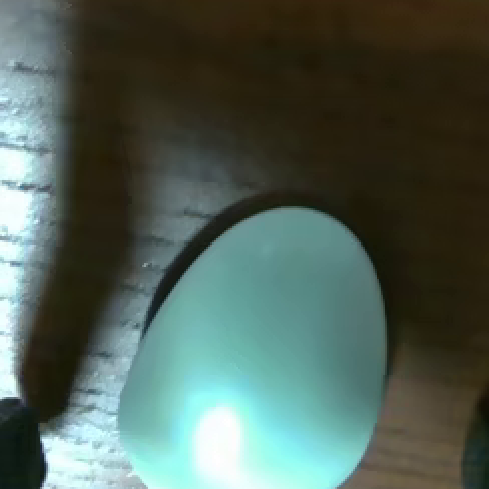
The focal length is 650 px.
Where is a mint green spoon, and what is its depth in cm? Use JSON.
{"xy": [251, 401], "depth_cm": 8.2}
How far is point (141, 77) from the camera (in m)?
0.07
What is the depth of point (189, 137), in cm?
7.7
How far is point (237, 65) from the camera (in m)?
0.07
